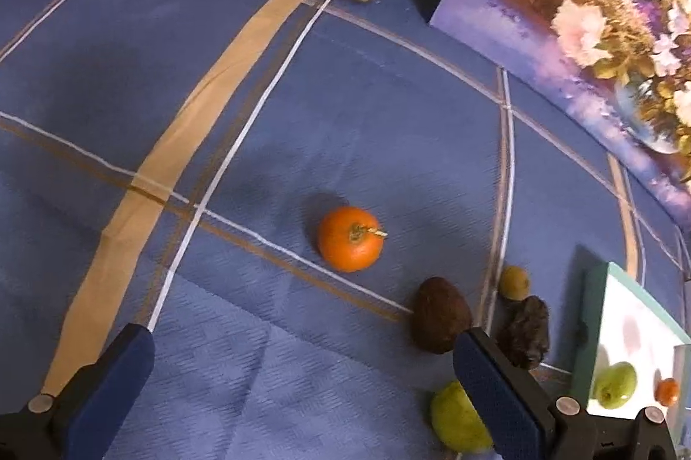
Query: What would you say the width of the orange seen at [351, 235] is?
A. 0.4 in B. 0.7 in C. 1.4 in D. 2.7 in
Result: C
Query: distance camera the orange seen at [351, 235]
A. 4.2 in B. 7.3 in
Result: B
